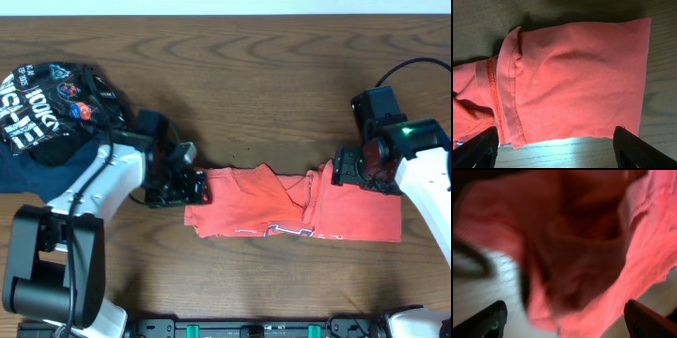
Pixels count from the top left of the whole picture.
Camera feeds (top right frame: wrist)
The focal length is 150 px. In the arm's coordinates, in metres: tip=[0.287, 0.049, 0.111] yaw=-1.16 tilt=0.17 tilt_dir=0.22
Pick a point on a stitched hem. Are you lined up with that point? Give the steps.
Stitched hem: at (498, 101)
Where the gripper would land: (553, 92)
Gap right in the image ≈ -0.067 m
Gap up in the image ≈ -0.011 m
Image right, in the arm's axes = (cos(yaw), sin(yaw)) = (cos(-1.16), sin(-1.16)) = (0.399, -0.917)
Image up, in the arm's axes = (-sin(yaw), cos(yaw)) = (0.917, 0.399)
Move = gap right × image right + gap up × image up = -0.067 × (0.399, -0.917) + (-0.011) × (0.917, 0.399) = (-0.037, 0.057) m
Target = tip + move = (0.287, 0.049) + (-0.037, 0.057) = (0.250, 0.106) m
Length of the move = √((-0.037)² + 0.057²) = 0.068 m
Lined up (within 0.02 m)? 0.068 ≥ 0.02, so no
